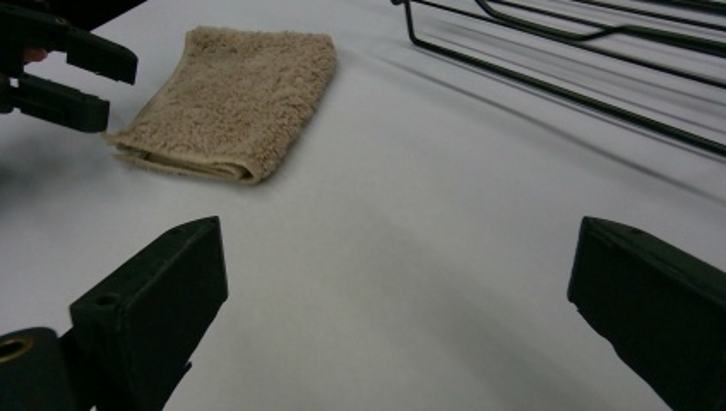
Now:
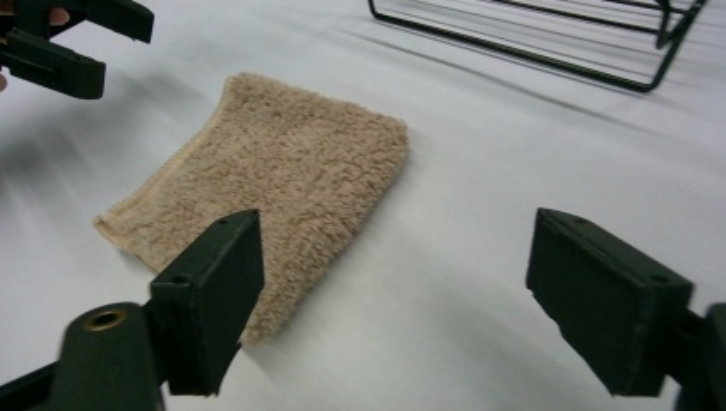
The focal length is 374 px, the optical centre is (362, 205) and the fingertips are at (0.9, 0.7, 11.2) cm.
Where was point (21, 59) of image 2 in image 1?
[32, 102]
